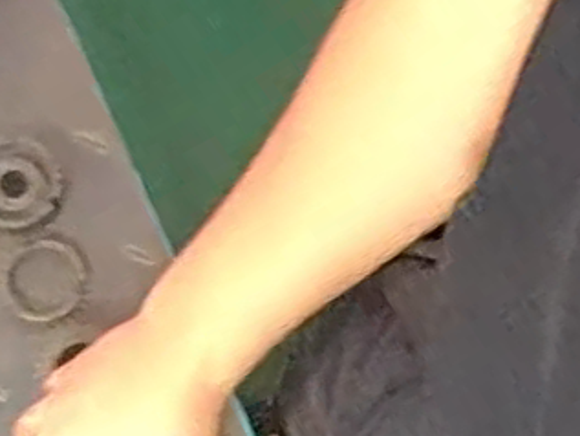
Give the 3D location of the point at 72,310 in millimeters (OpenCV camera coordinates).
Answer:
(-131, 55, 638)

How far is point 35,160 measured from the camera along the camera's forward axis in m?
0.64

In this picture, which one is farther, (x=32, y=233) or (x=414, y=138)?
(x=32, y=233)

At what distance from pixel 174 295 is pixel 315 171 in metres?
0.10

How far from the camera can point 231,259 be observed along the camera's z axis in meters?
0.46

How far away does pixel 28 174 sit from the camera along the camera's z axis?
0.64m

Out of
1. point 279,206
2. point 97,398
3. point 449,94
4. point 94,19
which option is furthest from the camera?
point 94,19

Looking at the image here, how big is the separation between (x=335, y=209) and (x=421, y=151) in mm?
44

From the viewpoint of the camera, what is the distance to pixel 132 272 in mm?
656

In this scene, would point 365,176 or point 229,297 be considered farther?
point 229,297

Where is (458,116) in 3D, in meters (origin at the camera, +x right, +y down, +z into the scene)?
(0.062, -0.037, 0.402)

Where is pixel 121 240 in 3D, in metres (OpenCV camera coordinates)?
(-0.104, 0.014, 0.660)

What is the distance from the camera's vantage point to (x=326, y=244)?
44.4cm

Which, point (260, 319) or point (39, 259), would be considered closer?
point (260, 319)

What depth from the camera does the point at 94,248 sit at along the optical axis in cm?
65.5

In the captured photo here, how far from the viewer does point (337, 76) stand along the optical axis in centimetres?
41.9

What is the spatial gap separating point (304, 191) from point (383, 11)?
3.11 inches

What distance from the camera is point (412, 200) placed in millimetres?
423

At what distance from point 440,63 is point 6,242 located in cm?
33.9

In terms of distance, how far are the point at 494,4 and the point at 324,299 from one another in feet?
0.48

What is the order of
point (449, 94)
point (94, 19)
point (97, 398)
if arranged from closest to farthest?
point (449, 94) < point (97, 398) < point (94, 19)

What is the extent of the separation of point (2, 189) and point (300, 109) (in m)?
0.28

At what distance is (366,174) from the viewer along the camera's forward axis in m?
0.42
